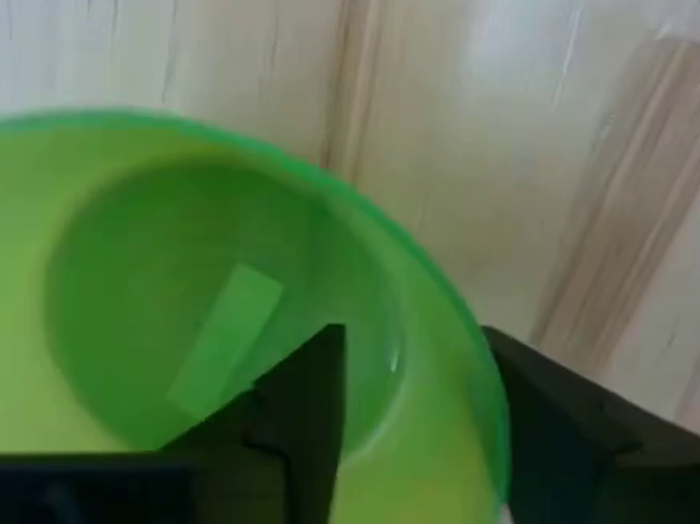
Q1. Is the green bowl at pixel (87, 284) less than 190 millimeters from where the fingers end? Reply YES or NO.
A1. YES

